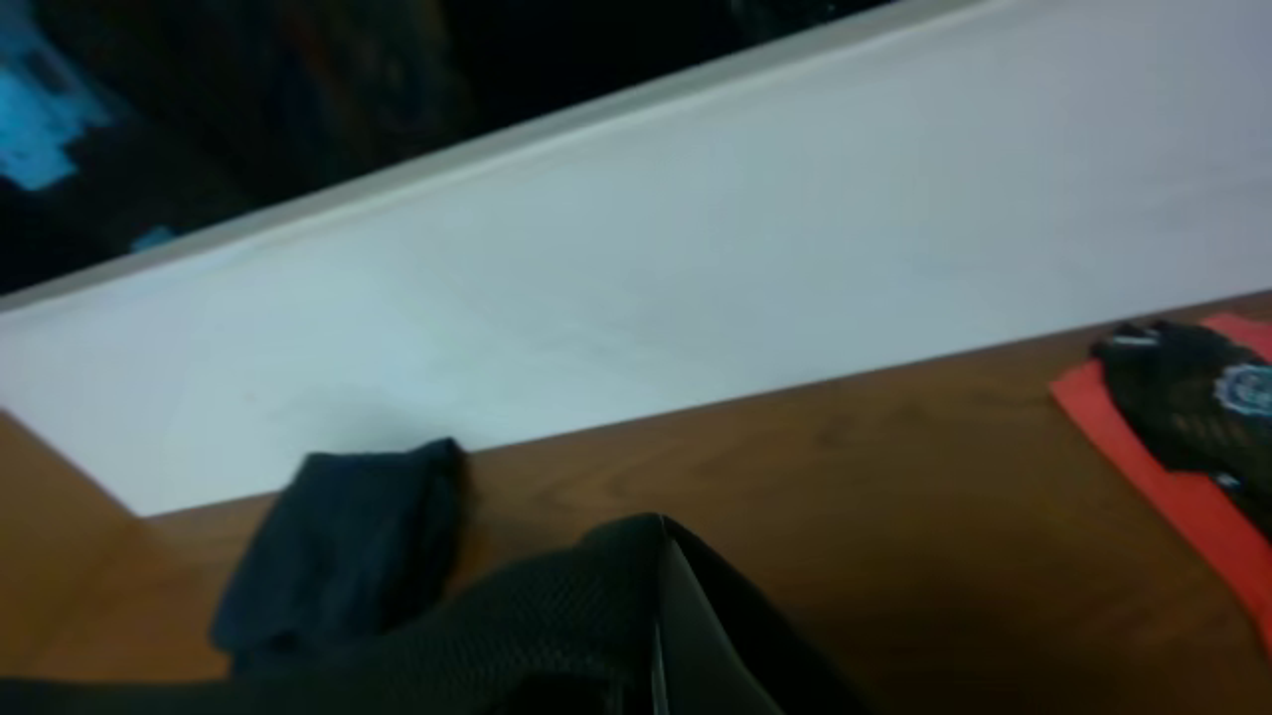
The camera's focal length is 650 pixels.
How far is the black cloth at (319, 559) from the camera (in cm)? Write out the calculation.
Actual size ≈ 23.9 cm
Edge pixels: (237, 569), (456, 543)
Size in pixels = sqrt((456 - 237)^2 + (569 - 543)^2) = 221 px
Distance = focal length * actual size / size in pixels = 650 * 23.9 / 221 = 70.3 cm
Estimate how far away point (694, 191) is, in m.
0.627
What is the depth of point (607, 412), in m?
0.816
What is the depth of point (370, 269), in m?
0.703
